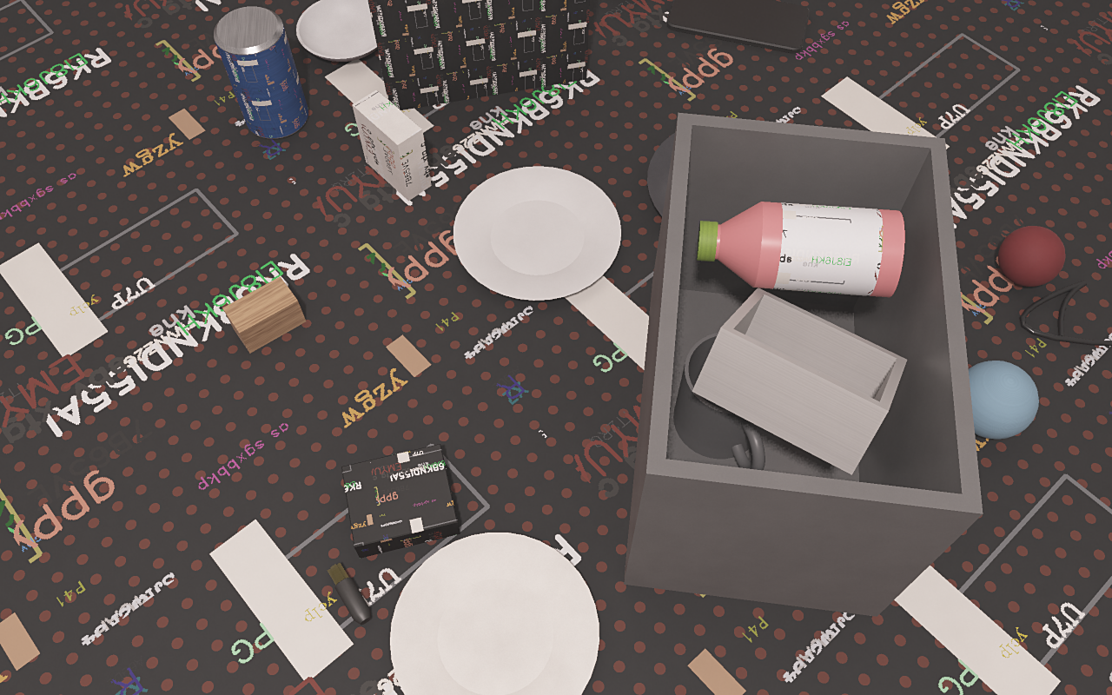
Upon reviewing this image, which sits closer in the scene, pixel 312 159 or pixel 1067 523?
pixel 1067 523

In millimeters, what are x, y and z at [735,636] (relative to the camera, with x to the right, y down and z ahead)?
(140, 225, 759)

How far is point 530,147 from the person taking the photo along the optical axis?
1.017 metres

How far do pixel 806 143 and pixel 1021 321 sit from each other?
0.321m

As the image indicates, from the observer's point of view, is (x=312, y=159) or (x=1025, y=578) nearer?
(x=1025, y=578)

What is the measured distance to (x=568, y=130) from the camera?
40.52 inches

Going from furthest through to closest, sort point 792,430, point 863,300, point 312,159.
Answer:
1. point 312,159
2. point 863,300
3. point 792,430

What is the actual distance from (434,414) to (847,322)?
15.28 inches

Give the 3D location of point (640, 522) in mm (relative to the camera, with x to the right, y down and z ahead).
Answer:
(57, 119, 660)

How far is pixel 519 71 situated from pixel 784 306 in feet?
1.494

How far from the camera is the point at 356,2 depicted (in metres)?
1.105

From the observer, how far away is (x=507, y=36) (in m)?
0.990

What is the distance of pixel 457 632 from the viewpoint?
2.478 feet

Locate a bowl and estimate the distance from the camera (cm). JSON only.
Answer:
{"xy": [337, 29], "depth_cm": 110.1}

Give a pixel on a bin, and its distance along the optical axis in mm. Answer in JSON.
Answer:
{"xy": [797, 387], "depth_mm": 643}

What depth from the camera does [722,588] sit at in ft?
2.483

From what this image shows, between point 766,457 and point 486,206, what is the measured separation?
36.5 centimetres

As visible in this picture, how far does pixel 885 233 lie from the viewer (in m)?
0.694

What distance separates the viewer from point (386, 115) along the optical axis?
3.041 ft
